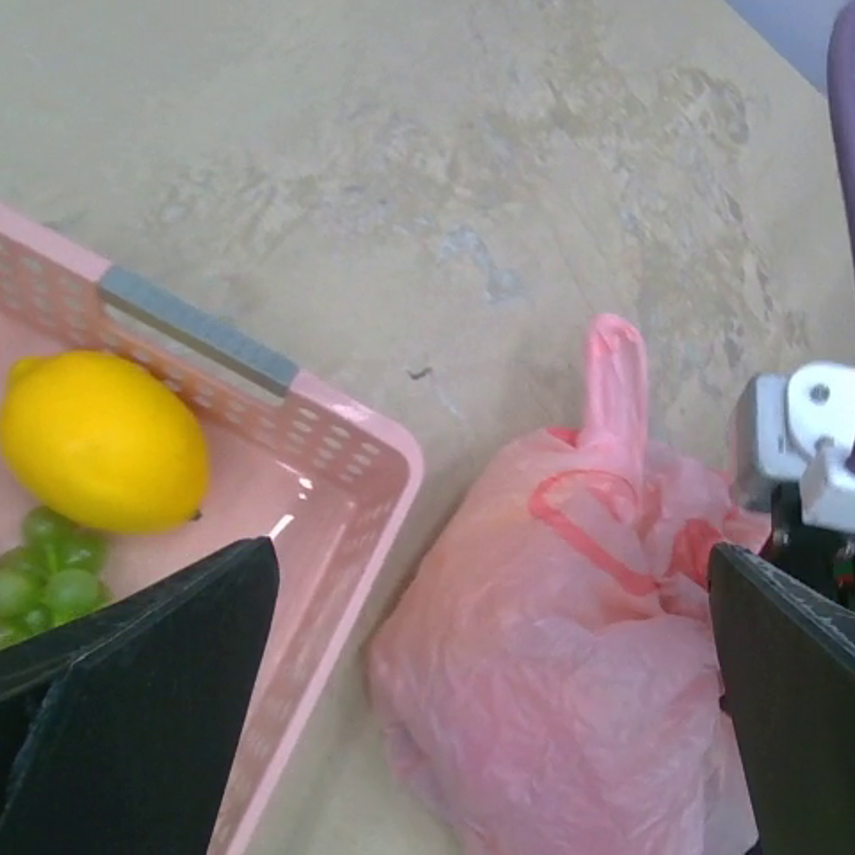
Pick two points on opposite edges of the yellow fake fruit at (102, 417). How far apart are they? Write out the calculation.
Actual span ≈ 7.0 cm
Endpoints: (102, 353), (102, 529)
Apparent span = 529 - 353 = 176 px
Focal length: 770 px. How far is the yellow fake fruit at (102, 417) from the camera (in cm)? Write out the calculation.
Depth = focal length * actual span / apparent span = 770 * 7.0 / 176 = 30.6 cm
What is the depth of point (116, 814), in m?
0.09
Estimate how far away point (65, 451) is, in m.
0.29
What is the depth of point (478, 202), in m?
0.46
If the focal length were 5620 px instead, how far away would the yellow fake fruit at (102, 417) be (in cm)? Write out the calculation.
Depth = focal length * actual span / apparent span = 5620 * 7.0 / 176 = 223.5 cm
